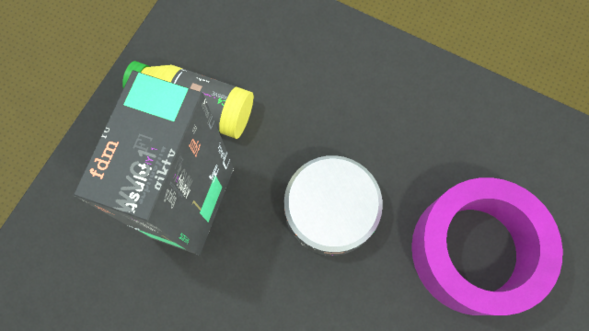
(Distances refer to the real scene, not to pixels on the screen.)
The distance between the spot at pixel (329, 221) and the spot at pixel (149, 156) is 183 mm.
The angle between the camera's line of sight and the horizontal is 74 deg.
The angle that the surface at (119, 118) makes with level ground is 0 deg.
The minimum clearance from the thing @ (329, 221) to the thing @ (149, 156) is 56 mm.
